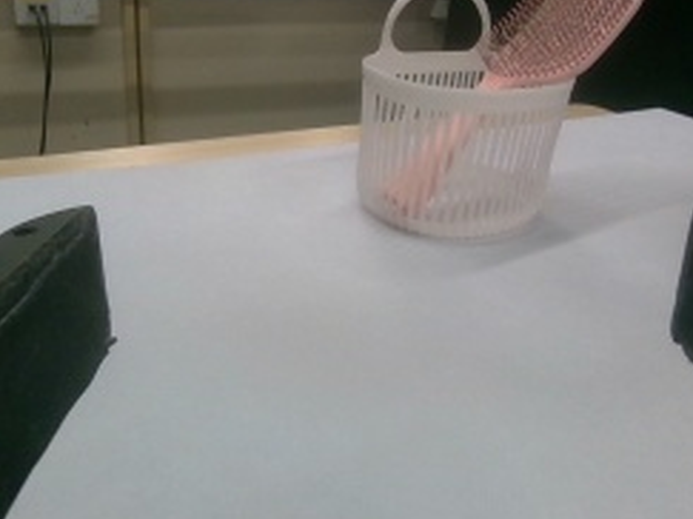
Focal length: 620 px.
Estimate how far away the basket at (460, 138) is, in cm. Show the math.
True size ≈ 11.6 cm
Edge pixels: (362, 88), (553, 136)
Apparent size = √((553 - 362)² + (136 - 88)²) = 197 px
Depth = focal length × true size / apparent size = 620 × 11.6 / 197 = 36.5 cm
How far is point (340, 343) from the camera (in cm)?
27.3
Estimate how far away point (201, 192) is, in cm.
40.2
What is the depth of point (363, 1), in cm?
172.0
